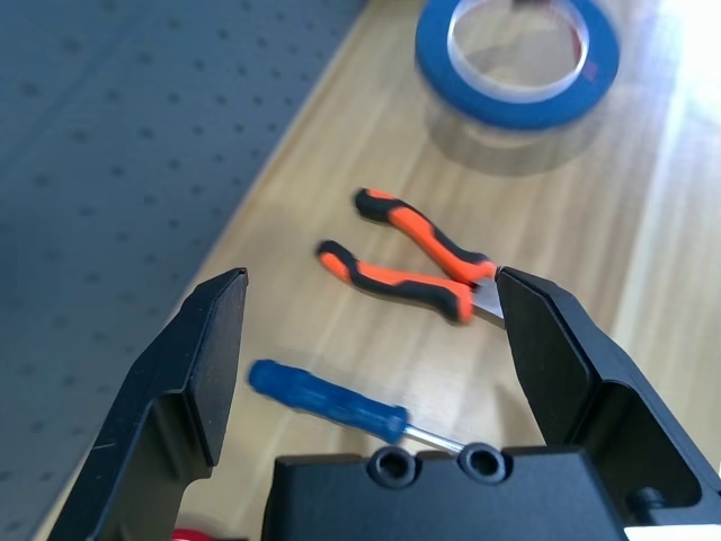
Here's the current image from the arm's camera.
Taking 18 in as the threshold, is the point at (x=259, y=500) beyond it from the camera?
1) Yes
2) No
2
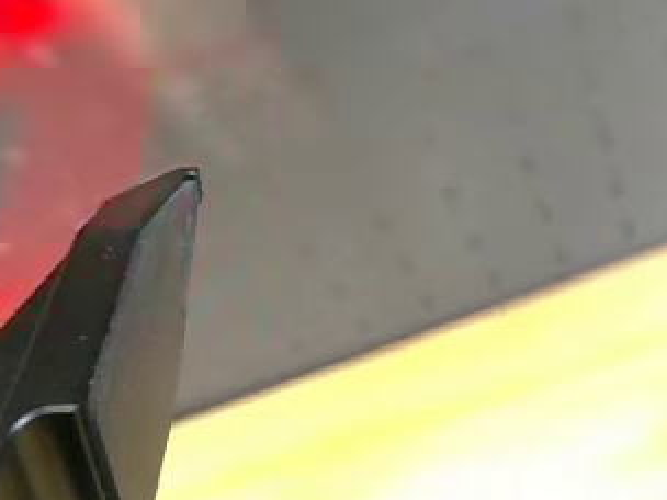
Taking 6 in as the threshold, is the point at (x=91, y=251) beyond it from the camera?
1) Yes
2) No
2
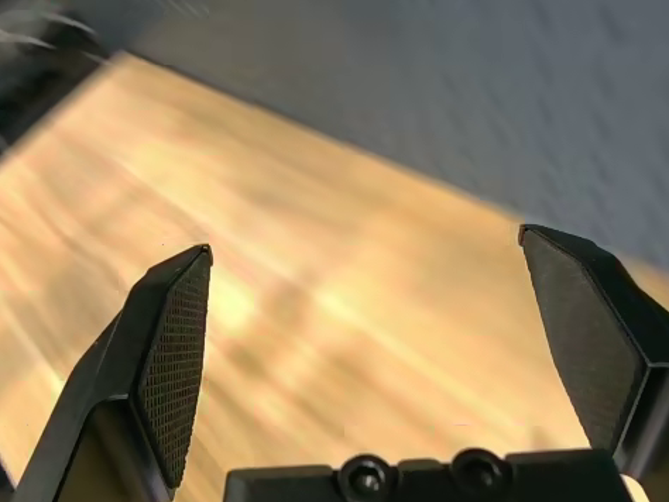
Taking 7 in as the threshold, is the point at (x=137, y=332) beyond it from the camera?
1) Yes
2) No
2
